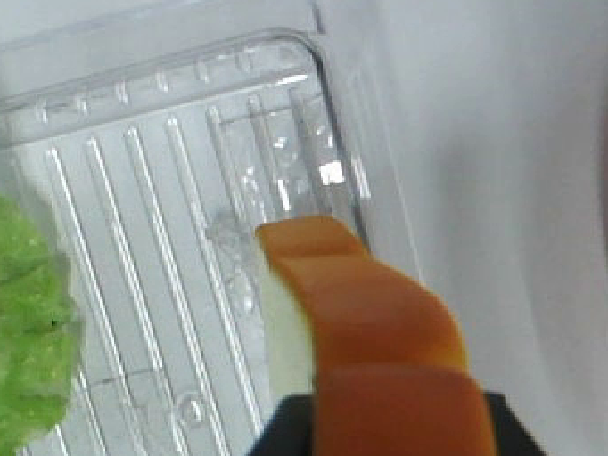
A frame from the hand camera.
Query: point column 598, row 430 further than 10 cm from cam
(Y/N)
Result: Y
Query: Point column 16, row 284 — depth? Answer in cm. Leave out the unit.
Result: 23.4
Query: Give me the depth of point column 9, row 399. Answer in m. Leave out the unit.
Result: 0.239
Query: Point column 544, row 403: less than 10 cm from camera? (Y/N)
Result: N
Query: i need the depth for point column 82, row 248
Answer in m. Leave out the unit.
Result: 0.239
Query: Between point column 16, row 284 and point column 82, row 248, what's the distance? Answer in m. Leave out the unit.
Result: 0.018
